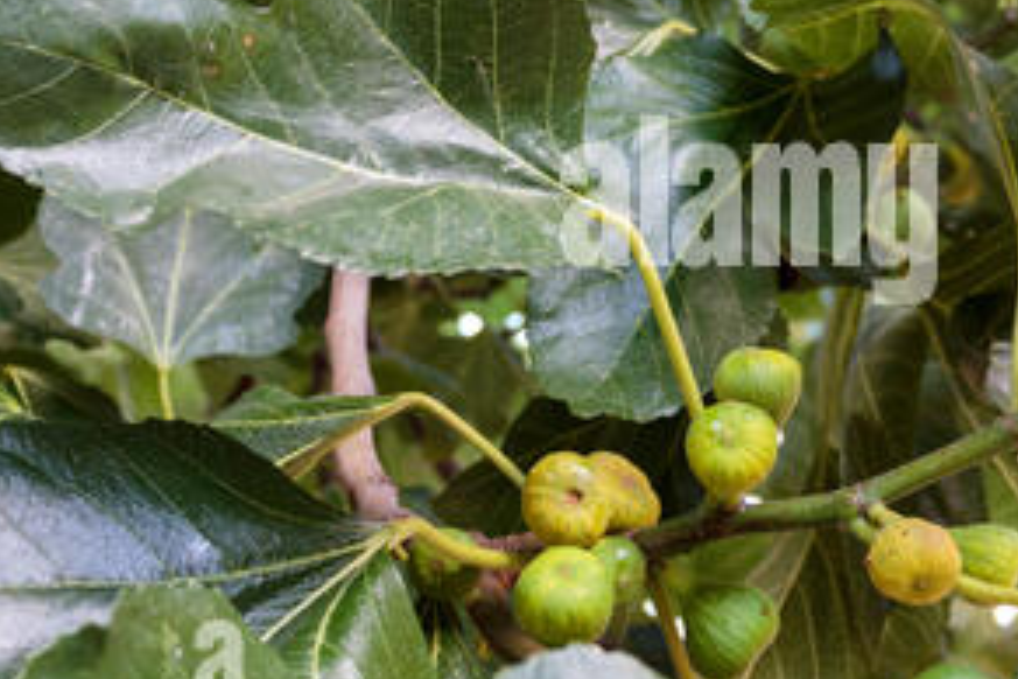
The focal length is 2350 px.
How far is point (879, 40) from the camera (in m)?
0.800
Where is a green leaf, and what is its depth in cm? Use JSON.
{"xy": [680, 208], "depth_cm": 76.7}
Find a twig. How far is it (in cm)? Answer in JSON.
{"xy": [355, 383], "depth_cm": 78.4}
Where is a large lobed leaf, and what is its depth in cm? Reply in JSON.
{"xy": [173, 285], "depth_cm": 85.0}
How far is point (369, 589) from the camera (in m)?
0.662
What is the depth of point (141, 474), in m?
0.653
